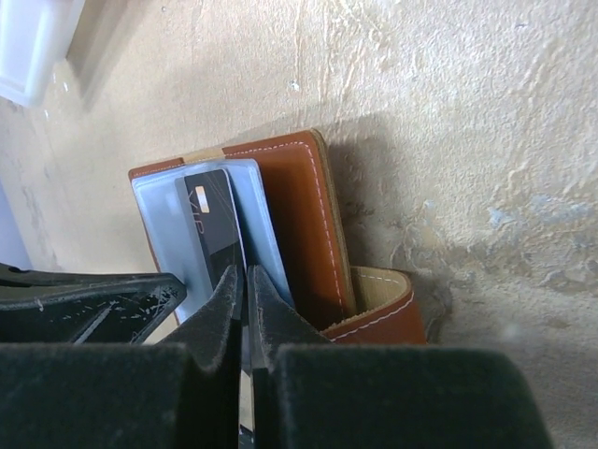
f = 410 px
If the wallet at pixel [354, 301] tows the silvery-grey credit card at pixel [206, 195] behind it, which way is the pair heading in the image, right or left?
Right
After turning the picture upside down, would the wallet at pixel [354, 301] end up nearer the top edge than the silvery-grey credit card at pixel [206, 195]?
Yes
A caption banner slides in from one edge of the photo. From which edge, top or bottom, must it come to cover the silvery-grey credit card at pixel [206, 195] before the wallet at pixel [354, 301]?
Top
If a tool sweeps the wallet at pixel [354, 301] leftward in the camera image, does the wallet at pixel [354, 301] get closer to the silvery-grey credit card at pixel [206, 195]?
Yes
